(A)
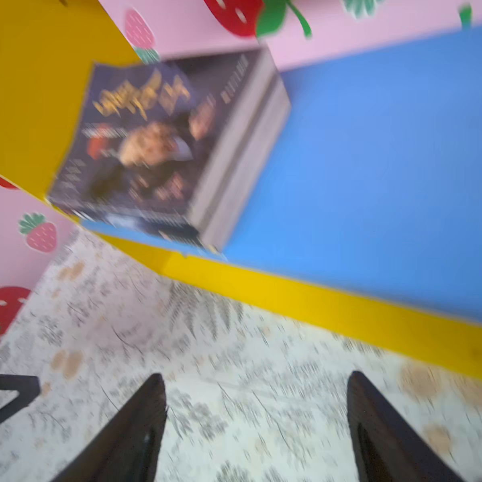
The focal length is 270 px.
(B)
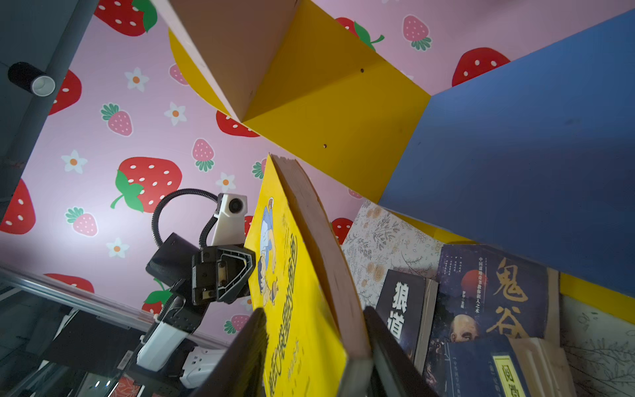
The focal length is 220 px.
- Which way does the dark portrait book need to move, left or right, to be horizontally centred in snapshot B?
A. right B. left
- B
